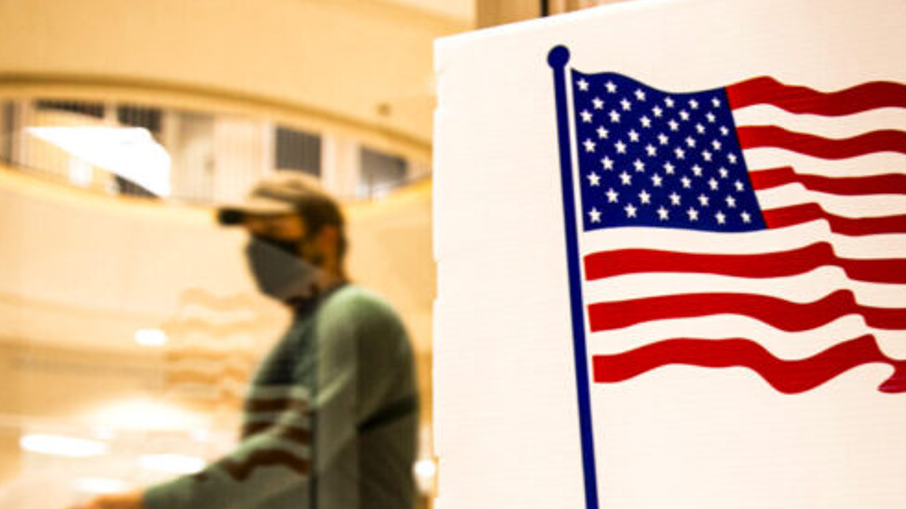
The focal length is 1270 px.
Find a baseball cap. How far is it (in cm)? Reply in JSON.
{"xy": [285, 201], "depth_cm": 264.2}
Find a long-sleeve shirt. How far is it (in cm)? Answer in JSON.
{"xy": [351, 465], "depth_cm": 248.7}
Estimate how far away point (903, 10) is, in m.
1.052
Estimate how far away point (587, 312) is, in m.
1.099
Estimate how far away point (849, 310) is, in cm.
104.7
